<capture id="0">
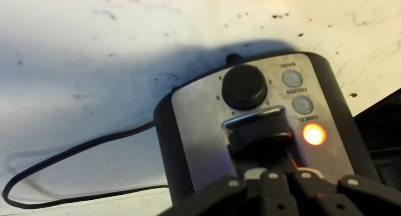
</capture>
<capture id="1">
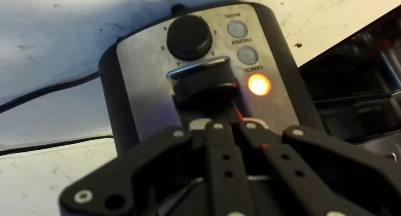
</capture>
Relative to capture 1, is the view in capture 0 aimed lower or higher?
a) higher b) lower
a
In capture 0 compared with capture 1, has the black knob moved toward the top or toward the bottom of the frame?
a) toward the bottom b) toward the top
a
